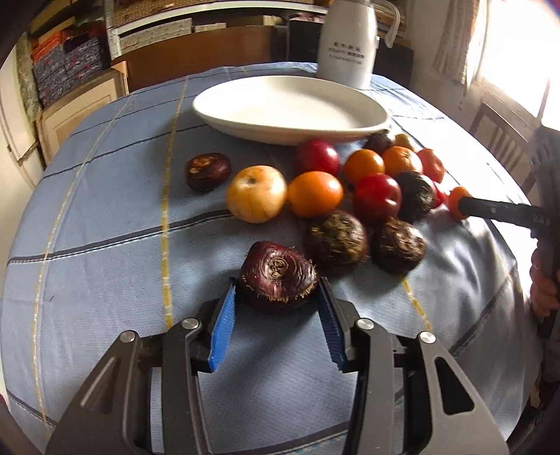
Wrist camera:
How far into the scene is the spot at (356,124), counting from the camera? Estimated at 25.7 cm.
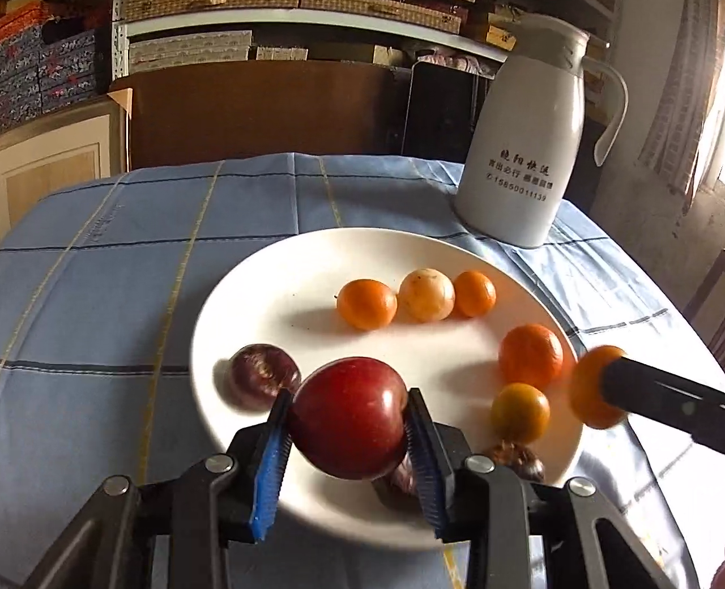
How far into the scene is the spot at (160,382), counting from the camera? Estimated at 19.3 cm.
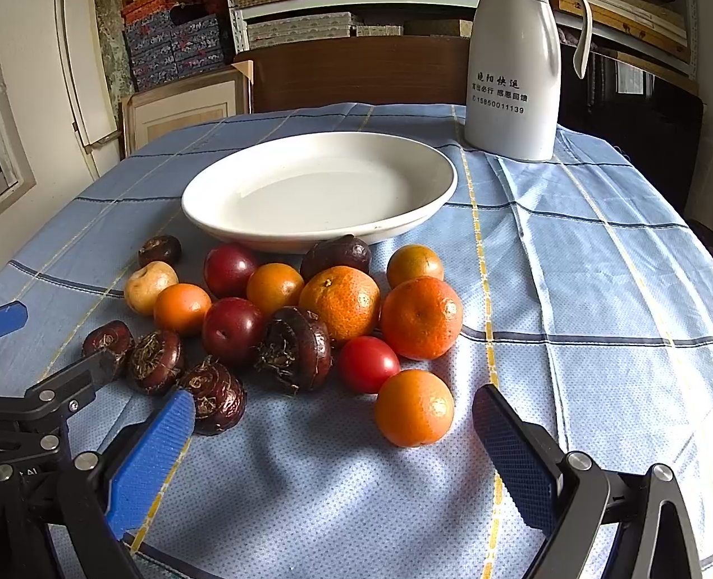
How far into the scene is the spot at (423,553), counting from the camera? Estimated at 11.2 cm.
